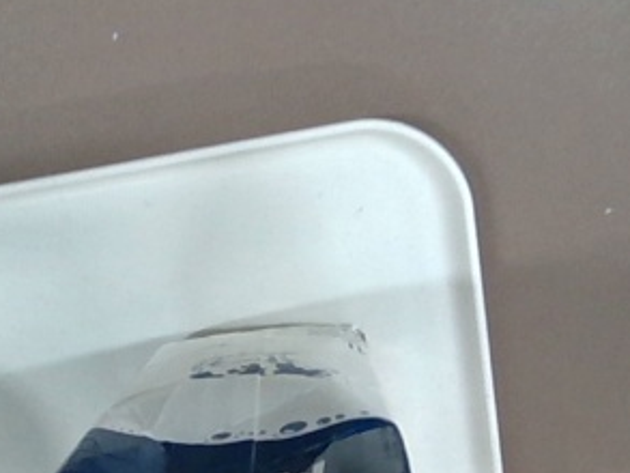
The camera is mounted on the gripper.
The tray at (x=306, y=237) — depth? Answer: 28.4 cm.
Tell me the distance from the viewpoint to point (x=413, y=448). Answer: 30.0 cm.
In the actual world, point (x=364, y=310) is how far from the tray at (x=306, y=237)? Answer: 3.3 cm.
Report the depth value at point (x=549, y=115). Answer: 27.8 cm.
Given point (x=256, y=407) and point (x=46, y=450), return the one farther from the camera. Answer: Point (x=46, y=450).
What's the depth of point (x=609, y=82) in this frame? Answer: 27.5 cm.
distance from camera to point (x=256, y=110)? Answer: 28.2 cm.
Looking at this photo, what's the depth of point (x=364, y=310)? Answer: 28.9 cm.
